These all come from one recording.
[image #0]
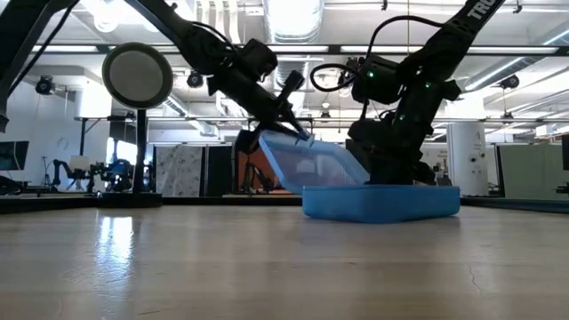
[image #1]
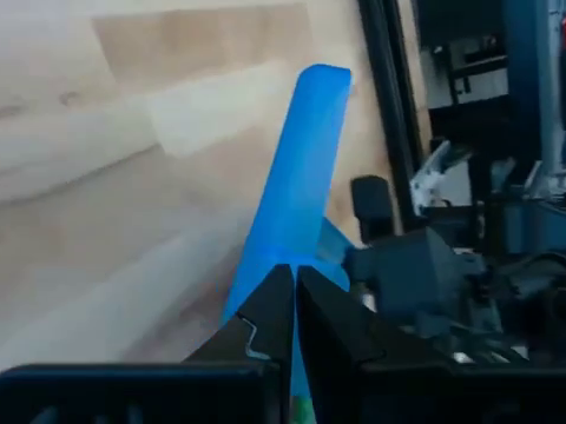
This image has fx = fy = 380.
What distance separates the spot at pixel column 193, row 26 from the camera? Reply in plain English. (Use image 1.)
About 242 mm.
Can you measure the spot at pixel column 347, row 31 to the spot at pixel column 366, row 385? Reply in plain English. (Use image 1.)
Best guess: 401 mm.
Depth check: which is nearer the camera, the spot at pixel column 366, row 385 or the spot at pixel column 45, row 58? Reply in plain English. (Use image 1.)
Should be the spot at pixel column 366, row 385.
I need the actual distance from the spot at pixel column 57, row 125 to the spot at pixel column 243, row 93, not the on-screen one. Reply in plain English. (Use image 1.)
It's about 136 mm.
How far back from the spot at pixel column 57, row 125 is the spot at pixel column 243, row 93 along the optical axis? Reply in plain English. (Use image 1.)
101 mm.
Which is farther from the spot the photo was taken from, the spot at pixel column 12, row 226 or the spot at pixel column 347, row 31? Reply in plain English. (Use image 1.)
The spot at pixel column 347, row 31 sits farther back.
